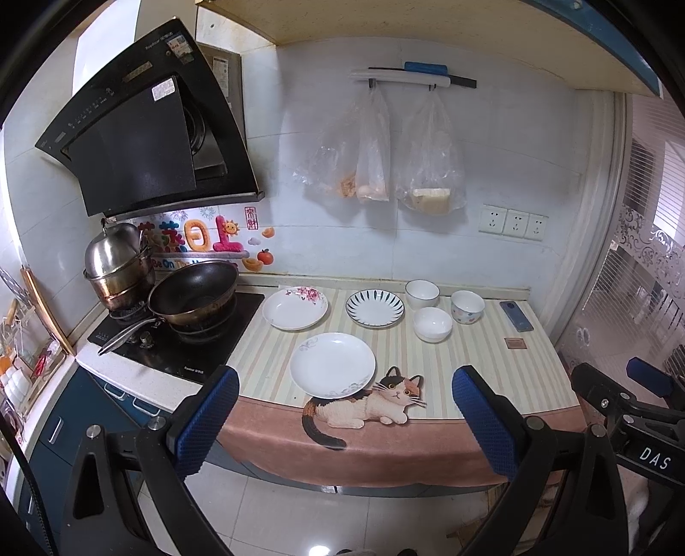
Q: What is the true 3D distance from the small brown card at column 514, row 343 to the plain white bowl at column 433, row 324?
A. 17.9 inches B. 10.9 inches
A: B.
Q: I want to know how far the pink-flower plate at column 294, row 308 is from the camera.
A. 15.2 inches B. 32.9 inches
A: B.
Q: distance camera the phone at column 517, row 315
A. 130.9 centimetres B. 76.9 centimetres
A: B.
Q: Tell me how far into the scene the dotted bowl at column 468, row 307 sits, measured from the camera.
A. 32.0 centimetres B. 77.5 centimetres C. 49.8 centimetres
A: B.
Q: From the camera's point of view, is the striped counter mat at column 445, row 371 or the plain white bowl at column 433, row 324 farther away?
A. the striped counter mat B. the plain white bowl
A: B.
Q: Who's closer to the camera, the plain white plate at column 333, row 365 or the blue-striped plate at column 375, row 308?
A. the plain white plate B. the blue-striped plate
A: A.
